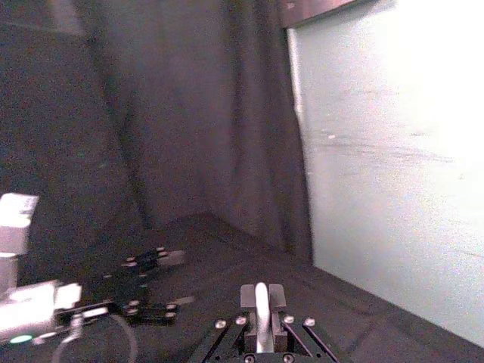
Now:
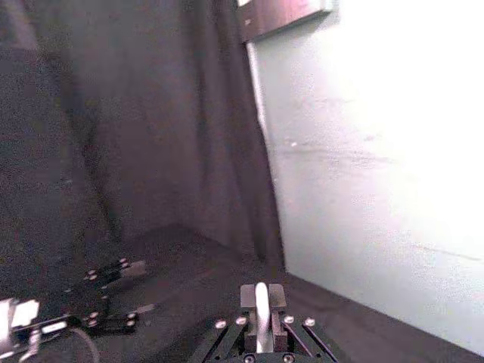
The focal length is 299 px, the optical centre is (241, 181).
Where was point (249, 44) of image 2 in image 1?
[291, 30]
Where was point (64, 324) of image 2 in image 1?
[104, 310]
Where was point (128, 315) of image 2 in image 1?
[168, 306]
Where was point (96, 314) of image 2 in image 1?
[136, 302]
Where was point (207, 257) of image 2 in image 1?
[239, 249]
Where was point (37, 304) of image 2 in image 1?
[79, 288]
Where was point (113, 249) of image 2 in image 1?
[144, 235]
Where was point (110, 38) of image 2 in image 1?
[149, 21]
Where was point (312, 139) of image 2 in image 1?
[353, 132]
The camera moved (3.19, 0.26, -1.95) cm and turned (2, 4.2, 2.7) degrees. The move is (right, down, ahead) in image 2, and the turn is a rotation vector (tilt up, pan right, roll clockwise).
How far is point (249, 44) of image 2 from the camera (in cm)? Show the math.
Match in image 1: (291, 30)
Lens distortion: small
With the camera's turn undone = (291, 30) rotated by (-2, -4.2, -2.7) degrees = (261, 42)
Shift in x = 261 − 249 = 12 px
Pixels from centre = 261 − 241 = 20 px
Depth = (focal length × move right − pixels from centre × move ahead) ÷ shift = (299 × 3.19 − 20 × (-1.95)) ÷ 12 = (953.81 − (-39)) ÷ 12 = 992.81 ÷ 12 = 82.7 cm
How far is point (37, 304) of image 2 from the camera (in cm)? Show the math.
Match in image 1: (79, 288)
Lens distortion: small
With the camera's turn undone = (79, 288) rotated by (-2, -4.2, -2.7) degrees = (53, 313)
Shift in x = 53 − 37 = 16 px
Pixels from centre = 53 − 241 = -188 px
Depth = (focal length × move right − pixels from centre × move ahead) ÷ shift = (299 × 3.19 − (-188) × (-1.95)) ÷ 16 = (953.81 − 366.6) ÷ 16 = 587.21 ÷ 16 = 36.7 cm
